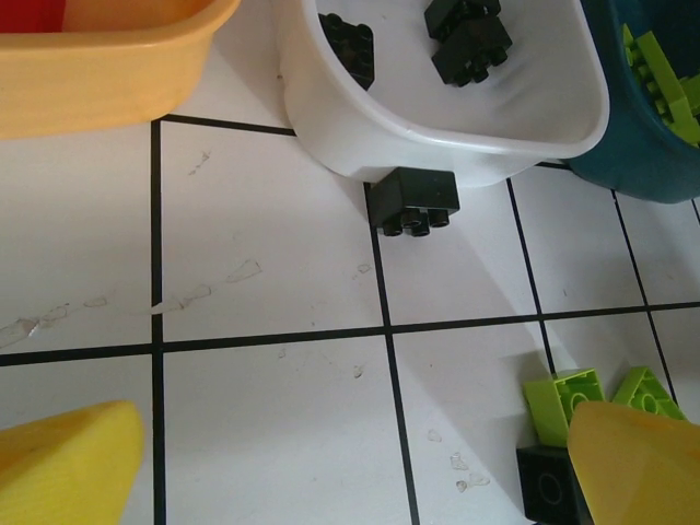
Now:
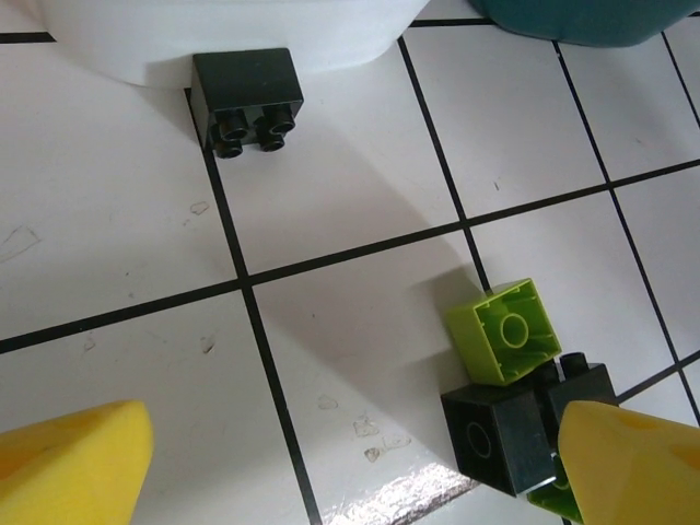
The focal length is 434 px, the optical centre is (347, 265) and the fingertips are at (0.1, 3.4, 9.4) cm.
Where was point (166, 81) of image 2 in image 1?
[362, 177]
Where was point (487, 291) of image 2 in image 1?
[553, 374]
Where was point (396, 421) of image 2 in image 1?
[482, 463]
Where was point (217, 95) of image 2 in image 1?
[410, 197]
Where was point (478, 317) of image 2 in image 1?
[557, 390]
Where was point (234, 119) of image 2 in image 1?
[413, 213]
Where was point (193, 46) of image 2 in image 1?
[399, 161]
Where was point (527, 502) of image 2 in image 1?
out of view
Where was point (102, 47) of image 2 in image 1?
[340, 151]
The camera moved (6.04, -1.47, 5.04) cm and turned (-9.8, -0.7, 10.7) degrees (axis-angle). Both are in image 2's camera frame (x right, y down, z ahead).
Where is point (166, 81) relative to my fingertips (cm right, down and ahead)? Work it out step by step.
Match in image 1: (362, 177)
Lens distortion: small
Corrected for the turn = (362, 177) rotated by (9.8, 0.7, -10.7) degrees = (344, 95)
Disparity in x = 344 - 166 = 178 px
Pixels from centre = 344 - 347 = -3 px
Depth = (focal length * move right - pixels from centre * move ahead) / disparity = (434 * 6.04 - (-3) * 5.04) / 178 = (2621.36 - (-15.12)) / 178 = 2636.48 / 178 = 14.8 cm
Right of the camera = (x - centre x) * depth / focal length = (166 - 347) * 14.8 / 434 = -6.2 cm
Down from the camera = (y - centre y) * depth / focal length = (81 - 265) * 14.8 / 434 = -6.3 cm
From the fingertips = (right, down, depth) - fingertips = (-6.2, -6.3, 14.8) - (0.1, 3.4, 9.4) = (-6.3, -9.7, 5.4) cm
Would closing now pinch that exact spot? no
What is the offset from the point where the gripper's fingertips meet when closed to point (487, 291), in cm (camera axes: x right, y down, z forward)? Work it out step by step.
Match in image 1: (553, 374)
Lens distortion: small
Corrected for the turn = (553, 374) rotated by (9.8, 0.7, -10.7) degrees = (565, 259)
Disparity in x = 565 - 487 = 78 px
Pixels from centre = 565 - 347 = 218 px
Depth = (focal length * move right - pixels from centre * move ahead) / disparity = (434 * 6.04 - 218 * 5.04) / 78 = (2621.36 - 1098.72) / 78 = 1522.64 / 78 = 19.5 cm
Right of the camera = (x - centre x) * depth / focal length = (487 - 347) * 19.5 / 434 = 6.3 cm
Down from the camera = (y - centre y) * depth / focal length = (291 - 265) * 19.5 / 434 = 1.2 cm
From the fingertips = (right, down, depth) - fingertips = (6.3, 1.2, 19.5) - (0.1, 3.4, 9.4) = (6.2, -2.2, 10.1) cm
Would closing now pinch that exact spot? no
